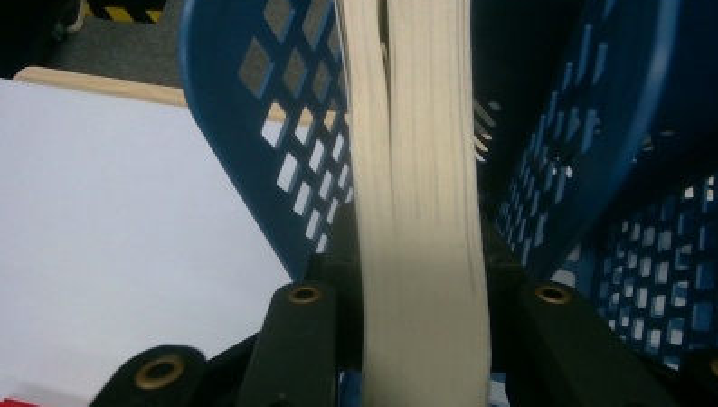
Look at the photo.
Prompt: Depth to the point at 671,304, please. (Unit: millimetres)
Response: 185 millimetres

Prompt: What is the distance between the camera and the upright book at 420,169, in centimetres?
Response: 7.2 centimetres

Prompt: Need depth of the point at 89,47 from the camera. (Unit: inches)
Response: 53.5 inches

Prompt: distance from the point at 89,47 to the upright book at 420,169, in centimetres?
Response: 167.5 centimetres

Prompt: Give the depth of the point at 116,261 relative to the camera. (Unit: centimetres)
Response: 38.3 centimetres

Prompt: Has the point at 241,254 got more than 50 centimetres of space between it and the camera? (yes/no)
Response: no

